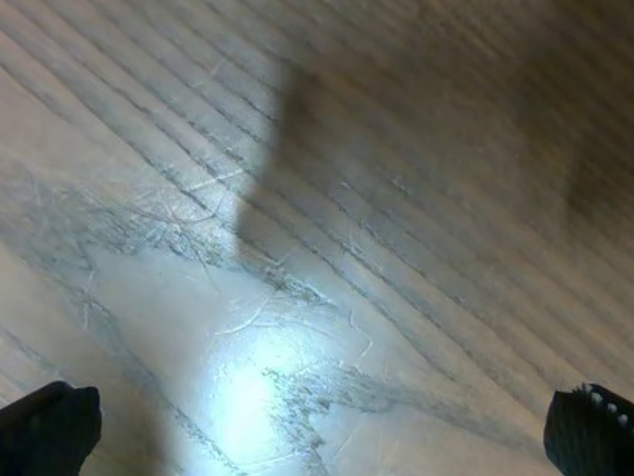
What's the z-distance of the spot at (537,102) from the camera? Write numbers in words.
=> twelve centimetres
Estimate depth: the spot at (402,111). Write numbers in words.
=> thirteen centimetres
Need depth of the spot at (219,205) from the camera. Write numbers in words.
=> fourteen centimetres
